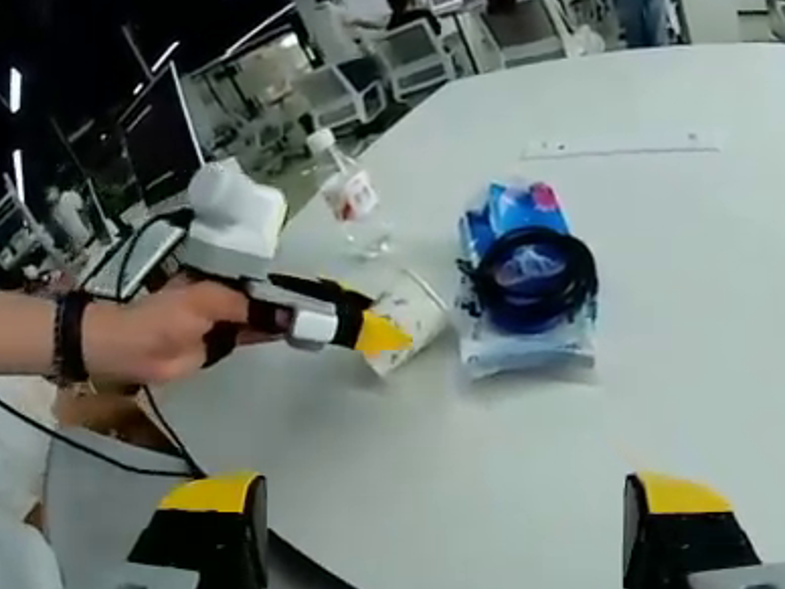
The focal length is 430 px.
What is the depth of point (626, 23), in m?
2.173
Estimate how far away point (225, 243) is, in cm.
25.7
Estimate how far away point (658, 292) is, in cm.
32.4
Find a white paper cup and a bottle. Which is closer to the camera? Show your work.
White paper cup: at (409, 302), depth: about 35.4 cm
Bottle: at (346, 191), depth: about 48.9 cm
Depths: 35.4 < 48.9
Closer: white paper cup
